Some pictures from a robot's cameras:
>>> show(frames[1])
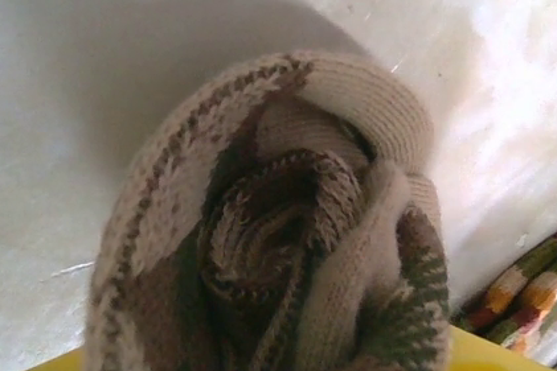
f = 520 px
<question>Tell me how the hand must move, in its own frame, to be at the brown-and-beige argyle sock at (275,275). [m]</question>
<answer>left: 0.003 m, up: 0.021 m, back: 0.008 m</answer>
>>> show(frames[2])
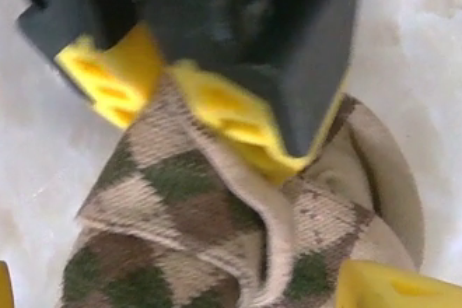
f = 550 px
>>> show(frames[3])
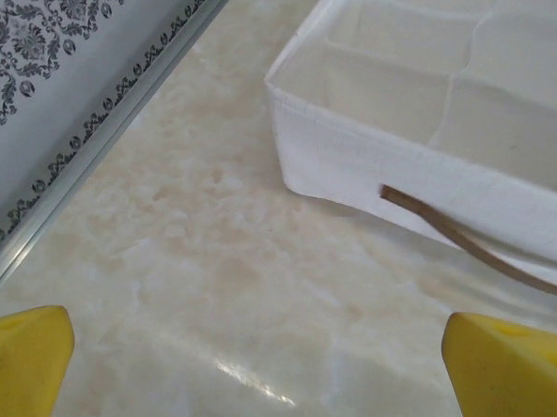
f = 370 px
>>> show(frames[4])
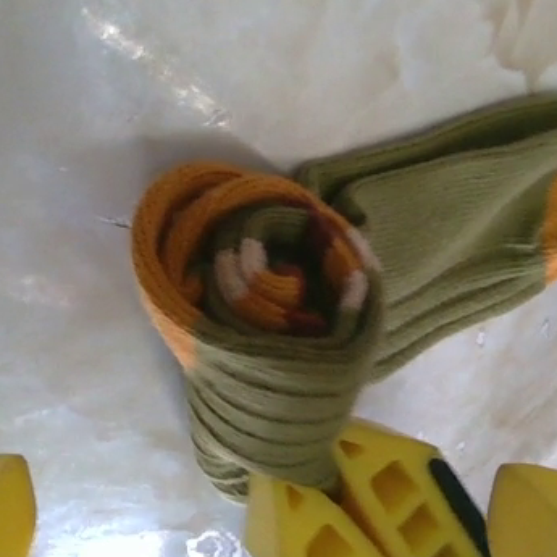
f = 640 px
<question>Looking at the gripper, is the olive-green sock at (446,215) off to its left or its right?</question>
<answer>right</answer>
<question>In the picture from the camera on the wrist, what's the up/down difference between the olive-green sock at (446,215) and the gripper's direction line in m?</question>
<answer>up: 0.004 m</answer>
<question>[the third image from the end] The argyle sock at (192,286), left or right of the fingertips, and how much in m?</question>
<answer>right: 0.004 m</answer>
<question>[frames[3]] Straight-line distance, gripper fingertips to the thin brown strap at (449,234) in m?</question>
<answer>about 0.157 m</answer>
